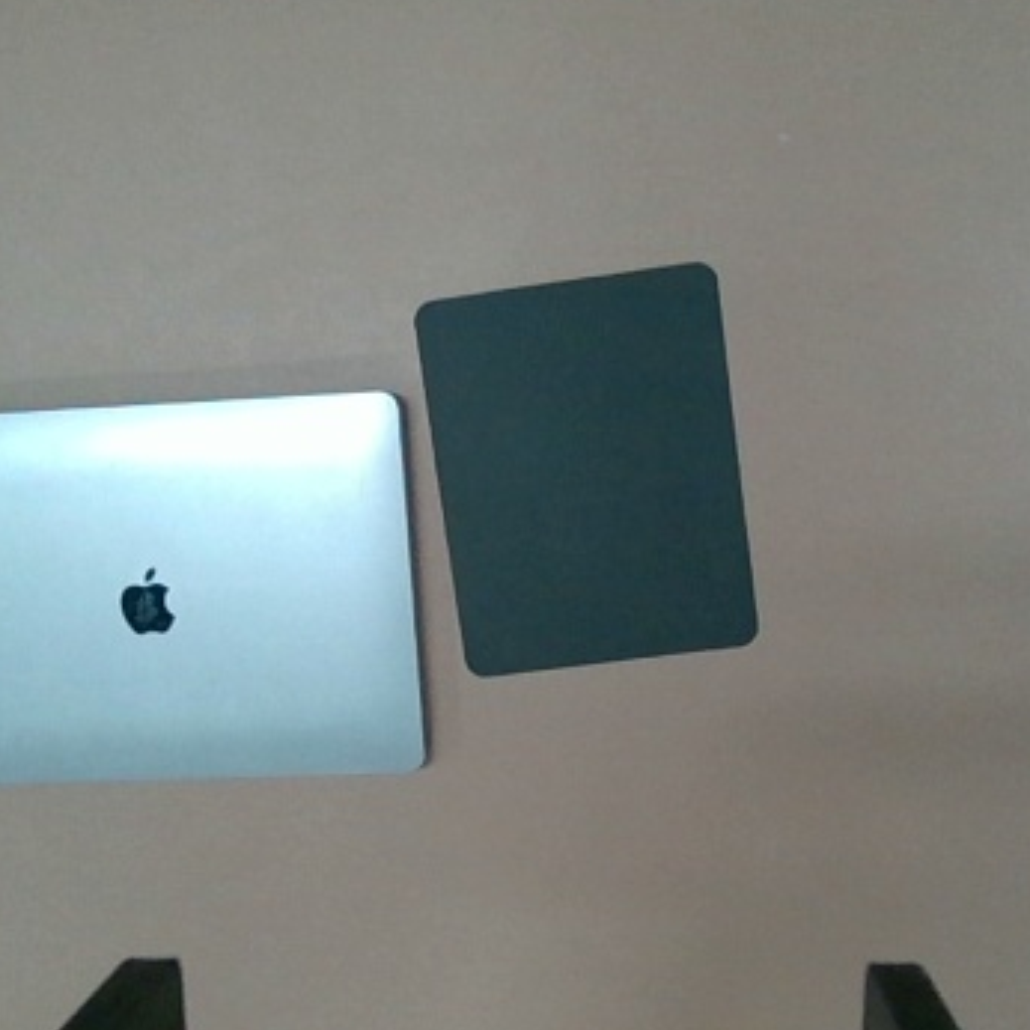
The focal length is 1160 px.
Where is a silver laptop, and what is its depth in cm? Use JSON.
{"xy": [141, 590], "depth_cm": 64.4}
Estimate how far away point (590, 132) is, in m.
0.604
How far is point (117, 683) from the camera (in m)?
0.653
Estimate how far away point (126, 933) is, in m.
0.681
